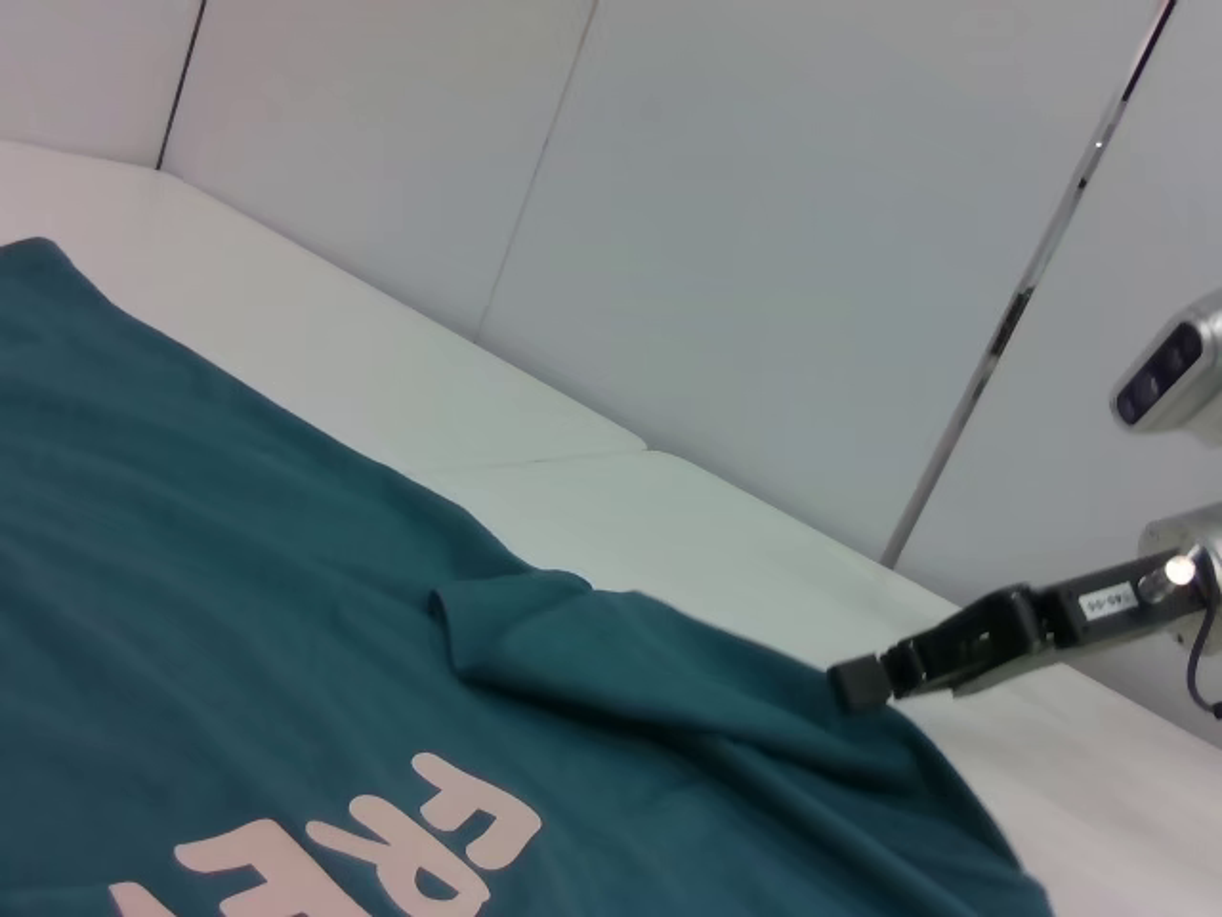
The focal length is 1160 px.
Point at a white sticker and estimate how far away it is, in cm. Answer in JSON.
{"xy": [1100, 602], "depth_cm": 44.4}
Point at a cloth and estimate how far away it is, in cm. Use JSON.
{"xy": [294, 696], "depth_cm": 37.4}
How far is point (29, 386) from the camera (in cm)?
51.5
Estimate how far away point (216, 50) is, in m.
1.068
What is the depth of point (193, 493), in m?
0.482
